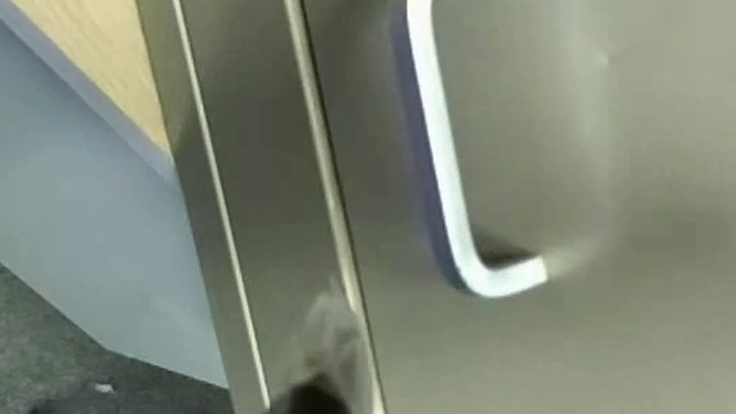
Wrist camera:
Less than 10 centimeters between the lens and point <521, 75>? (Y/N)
N.
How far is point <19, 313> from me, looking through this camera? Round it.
135 centimeters.
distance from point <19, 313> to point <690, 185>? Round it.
125 centimeters.
